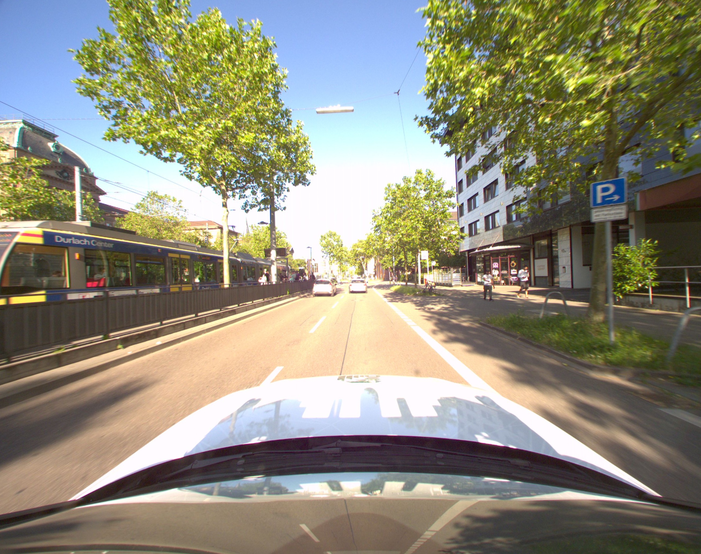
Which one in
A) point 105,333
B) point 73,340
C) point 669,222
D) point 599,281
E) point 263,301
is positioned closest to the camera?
point 73,340

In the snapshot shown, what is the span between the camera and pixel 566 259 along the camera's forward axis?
60.6 feet

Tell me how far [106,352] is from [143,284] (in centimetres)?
708

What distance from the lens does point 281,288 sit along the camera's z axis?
1688cm

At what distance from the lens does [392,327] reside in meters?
8.04

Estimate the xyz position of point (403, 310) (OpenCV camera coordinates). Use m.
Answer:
(2.28, 1.60, 12.34)

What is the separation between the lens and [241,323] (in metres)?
9.14

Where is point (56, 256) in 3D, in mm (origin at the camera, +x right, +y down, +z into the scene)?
(-11123, -698, 9758)

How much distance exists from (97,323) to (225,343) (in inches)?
91.6

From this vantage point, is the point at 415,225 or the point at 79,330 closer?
the point at 79,330

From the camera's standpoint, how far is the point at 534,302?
39.6 feet

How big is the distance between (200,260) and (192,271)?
1.09 meters

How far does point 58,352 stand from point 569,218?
22853 millimetres

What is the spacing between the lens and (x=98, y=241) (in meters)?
8.84

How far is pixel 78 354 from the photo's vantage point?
451 centimetres

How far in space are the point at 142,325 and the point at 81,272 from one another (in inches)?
177

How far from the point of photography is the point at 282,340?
649 centimetres

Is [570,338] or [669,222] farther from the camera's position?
[669,222]

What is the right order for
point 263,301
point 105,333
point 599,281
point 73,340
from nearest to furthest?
1. point 73,340
2. point 105,333
3. point 599,281
4. point 263,301

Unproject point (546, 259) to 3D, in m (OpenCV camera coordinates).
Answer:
(15.21, -1.25, 20.93)

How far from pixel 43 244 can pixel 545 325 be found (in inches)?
521

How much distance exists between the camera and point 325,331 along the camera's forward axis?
7629 millimetres

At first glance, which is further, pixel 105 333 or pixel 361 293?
pixel 361 293
